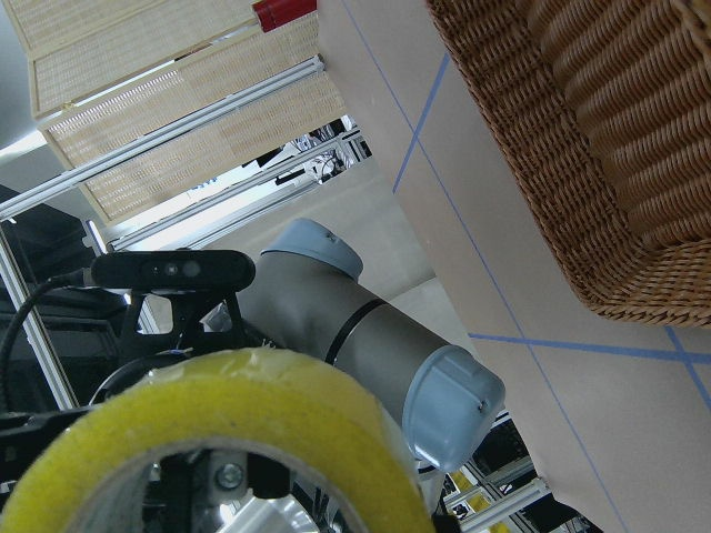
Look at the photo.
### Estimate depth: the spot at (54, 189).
Approximately 1.27 metres

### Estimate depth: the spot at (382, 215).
Approximately 1.88 metres

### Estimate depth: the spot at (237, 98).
Approximately 1.29 metres

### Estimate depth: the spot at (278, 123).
Approximately 1.82 metres

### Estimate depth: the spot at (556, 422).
Approximately 0.93 metres

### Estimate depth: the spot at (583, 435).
Approximately 0.82 metres

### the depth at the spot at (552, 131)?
Approximately 0.43 metres

